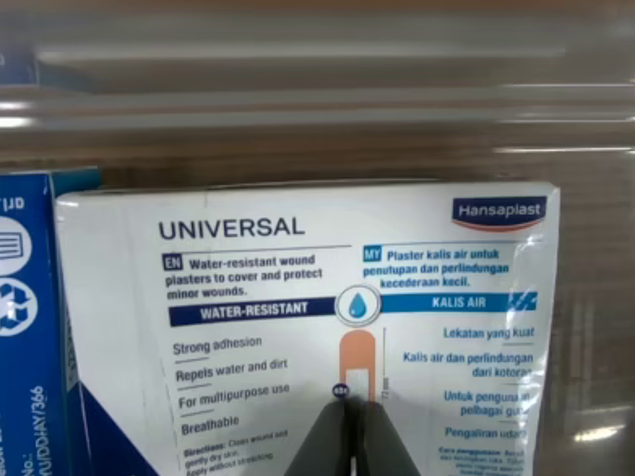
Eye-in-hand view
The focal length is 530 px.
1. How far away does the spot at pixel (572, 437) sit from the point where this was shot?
~5.5in
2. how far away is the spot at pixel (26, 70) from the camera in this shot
~4.7in
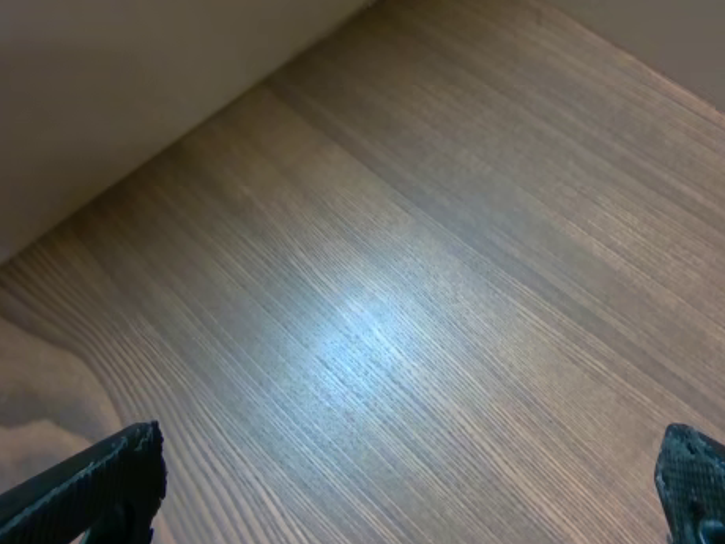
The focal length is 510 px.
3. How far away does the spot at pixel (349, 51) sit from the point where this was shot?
~21.4in
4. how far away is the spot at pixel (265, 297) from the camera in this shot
~17.1in
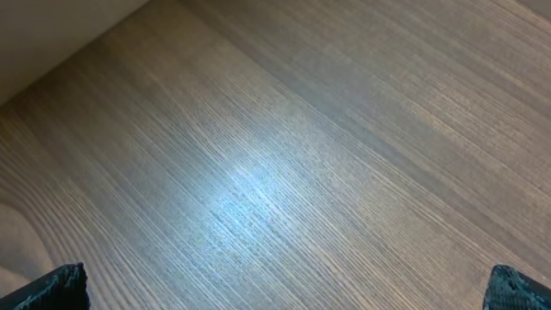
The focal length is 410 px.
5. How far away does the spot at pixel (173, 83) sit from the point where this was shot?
~18.5in
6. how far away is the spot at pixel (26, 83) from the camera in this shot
~19.0in
